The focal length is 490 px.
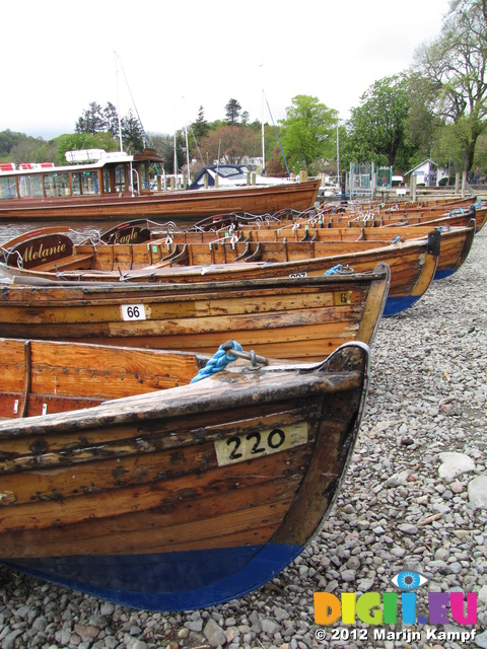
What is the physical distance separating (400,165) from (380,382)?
47575 mm

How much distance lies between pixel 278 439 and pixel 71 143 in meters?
81.0

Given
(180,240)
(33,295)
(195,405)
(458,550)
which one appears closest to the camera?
(195,405)

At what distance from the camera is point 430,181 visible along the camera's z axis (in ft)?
210

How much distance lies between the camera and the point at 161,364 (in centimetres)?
329

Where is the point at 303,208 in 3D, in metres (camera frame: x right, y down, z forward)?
(2.67, -5.13, 21.64)

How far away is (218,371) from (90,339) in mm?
3044

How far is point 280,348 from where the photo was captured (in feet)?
16.2

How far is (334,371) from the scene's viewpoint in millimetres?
2324

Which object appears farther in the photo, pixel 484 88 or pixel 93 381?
pixel 484 88

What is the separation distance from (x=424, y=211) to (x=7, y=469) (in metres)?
16.7

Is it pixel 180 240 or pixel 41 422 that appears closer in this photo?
pixel 41 422

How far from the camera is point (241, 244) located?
977 centimetres

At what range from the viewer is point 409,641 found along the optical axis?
256 cm

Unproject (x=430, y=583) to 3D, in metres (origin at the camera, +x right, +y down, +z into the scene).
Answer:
(1.11, 1.54, 2.90)

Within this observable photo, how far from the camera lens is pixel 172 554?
267 cm

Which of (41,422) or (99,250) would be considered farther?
(99,250)

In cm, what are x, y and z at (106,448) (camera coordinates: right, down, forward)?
(-65, 59, 231)

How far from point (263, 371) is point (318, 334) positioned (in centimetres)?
250

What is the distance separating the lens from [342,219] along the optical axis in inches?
584

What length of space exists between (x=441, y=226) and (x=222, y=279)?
6986 mm

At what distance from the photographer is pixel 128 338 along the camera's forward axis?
17.1 feet

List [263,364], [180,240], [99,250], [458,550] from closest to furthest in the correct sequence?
[263,364]
[458,550]
[99,250]
[180,240]
